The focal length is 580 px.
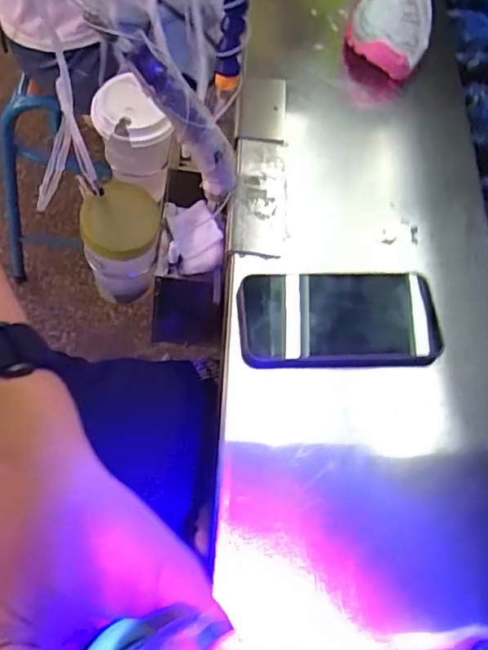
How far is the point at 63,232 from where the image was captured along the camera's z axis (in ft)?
4.576

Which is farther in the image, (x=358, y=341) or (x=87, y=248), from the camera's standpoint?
(x=87, y=248)

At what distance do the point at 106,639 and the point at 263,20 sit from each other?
0.728m

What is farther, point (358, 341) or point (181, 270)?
point (181, 270)

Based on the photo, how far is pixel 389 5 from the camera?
2.282 feet

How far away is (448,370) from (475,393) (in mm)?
29

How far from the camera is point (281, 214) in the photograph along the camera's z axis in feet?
1.746

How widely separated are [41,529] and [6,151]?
1.074 metres

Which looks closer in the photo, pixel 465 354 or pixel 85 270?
pixel 465 354

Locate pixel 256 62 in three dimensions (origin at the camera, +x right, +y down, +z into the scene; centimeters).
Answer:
(1.5, -32.1, 69.2)

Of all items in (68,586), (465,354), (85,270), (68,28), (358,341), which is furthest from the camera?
(85,270)

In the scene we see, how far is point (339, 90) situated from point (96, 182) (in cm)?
30.5

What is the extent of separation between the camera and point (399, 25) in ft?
2.283

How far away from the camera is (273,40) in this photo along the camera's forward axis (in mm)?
734

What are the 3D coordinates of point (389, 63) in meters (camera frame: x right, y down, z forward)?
(0.155, -0.280, 0.613)

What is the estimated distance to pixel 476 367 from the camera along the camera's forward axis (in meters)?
0.522

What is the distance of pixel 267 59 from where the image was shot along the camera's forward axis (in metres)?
0.715

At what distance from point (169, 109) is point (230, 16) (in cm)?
16.5

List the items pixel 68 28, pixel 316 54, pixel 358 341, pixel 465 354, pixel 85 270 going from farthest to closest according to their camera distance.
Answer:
pixel 85 270
pixel 68 28
pixel 316 54
pixel 465 354
pixel 358 341

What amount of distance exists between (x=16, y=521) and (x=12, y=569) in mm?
16

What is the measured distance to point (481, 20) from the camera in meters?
0.779

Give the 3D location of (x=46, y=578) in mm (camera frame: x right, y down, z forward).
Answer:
(-71, 91, 209)

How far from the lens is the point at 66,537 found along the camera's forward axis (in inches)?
8.28
